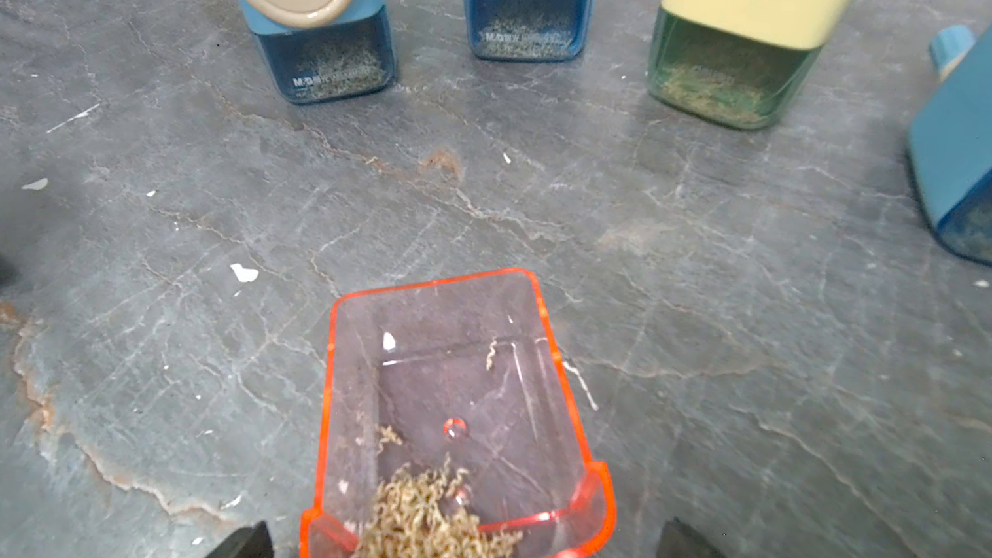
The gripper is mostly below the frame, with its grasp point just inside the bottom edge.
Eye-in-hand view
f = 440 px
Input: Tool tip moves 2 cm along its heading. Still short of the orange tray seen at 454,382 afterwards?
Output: yes
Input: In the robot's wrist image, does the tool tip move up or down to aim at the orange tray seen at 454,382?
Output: up
